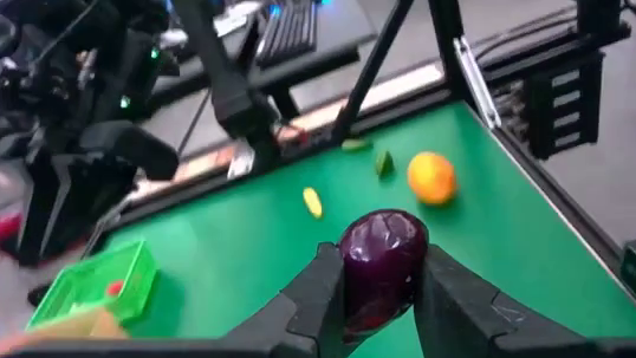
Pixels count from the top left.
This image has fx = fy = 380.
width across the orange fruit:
57 mm.
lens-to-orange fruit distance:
462 mm.
